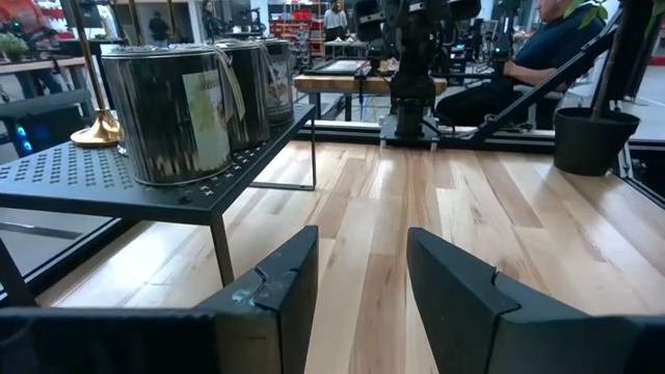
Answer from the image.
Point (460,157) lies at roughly 68.8 centimetres from the camera.
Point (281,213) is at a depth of 48.7 centimetres.
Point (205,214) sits 21.6 centimetres from the camera.
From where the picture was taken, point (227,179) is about 26.0 centimetres away.
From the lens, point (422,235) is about 9.7 centimetres away.
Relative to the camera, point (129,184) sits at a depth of 25.2 centimetres.
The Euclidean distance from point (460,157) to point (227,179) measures 55.1 centimetres.
